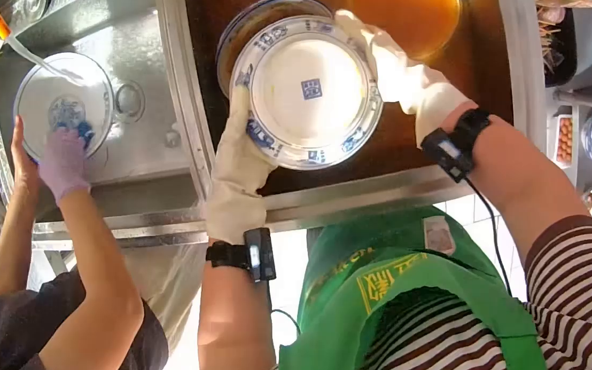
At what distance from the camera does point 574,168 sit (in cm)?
116.0

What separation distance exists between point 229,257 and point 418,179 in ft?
1.30

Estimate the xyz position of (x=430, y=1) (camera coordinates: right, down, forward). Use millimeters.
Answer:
(259, -352, 527)

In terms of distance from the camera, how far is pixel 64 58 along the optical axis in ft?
1.81

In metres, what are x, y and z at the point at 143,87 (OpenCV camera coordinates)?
(-0.383, -0.229, 0.729)

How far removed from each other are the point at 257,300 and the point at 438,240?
0.35 metres

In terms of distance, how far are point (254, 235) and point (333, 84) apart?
22.2 centimetres

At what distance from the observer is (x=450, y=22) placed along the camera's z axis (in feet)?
1.78

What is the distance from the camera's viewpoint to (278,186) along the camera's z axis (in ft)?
1.97

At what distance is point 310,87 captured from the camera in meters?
0.41

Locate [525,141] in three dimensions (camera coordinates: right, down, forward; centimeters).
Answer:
(27.6, -4.4, 32.4)

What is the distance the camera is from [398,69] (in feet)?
1.39

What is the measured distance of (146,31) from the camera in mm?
674

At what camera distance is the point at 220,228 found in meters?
0.44

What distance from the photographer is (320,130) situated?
446mm
